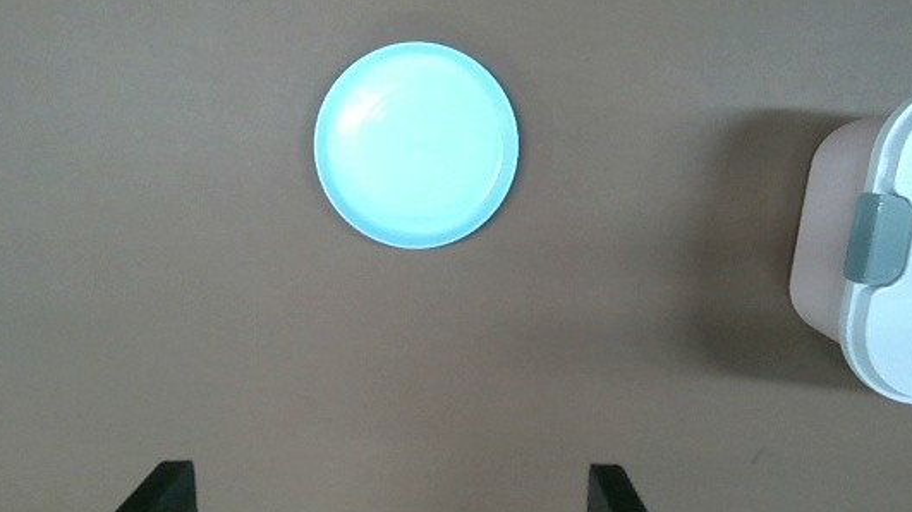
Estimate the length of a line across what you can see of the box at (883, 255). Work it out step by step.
True size ≈ 20.2 cm
Opposite edges: (883, 119), (883, 394)
Apparent size = 394 - 119 = 275 px
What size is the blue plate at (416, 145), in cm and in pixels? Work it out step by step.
True size ≈ 18.6 cm
Opposite edges: (417, 42), (417, 248)
Apparent size = 248 - 42 = 206 px
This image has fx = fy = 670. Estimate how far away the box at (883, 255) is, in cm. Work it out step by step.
Distance from the camera = focal length * true size / apparent size = 670 * 20.2 / 275 = 49.2 cm
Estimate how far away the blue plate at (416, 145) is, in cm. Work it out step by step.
Distance from the camera = focal length * true size / apparent size = 670 * 18.6 / 206 = 60.5 cm
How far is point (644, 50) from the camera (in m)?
0.607
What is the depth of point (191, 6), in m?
0.610
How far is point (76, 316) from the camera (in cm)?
65.4
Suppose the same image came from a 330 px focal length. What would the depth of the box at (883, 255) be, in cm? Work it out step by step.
Distance from the camera = focal length * true size / apparent size = 330 * 20.2 / 275 = 24.2 cm
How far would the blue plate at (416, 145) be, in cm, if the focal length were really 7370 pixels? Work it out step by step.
Distance from the camera = focal length * true size / apparent size = 7370 * 18.6 / 206 = 665.4 cm
